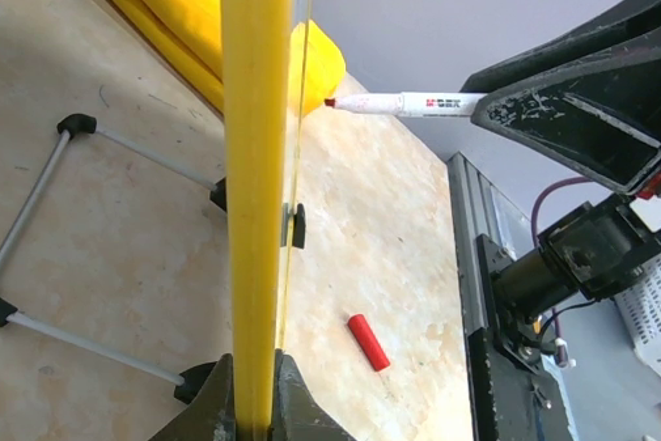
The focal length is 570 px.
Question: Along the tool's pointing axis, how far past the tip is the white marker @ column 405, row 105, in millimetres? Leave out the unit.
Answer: 135

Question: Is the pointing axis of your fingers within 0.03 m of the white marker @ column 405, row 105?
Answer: nope

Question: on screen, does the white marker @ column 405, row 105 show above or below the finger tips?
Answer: above

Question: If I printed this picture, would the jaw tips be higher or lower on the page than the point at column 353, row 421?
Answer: higher

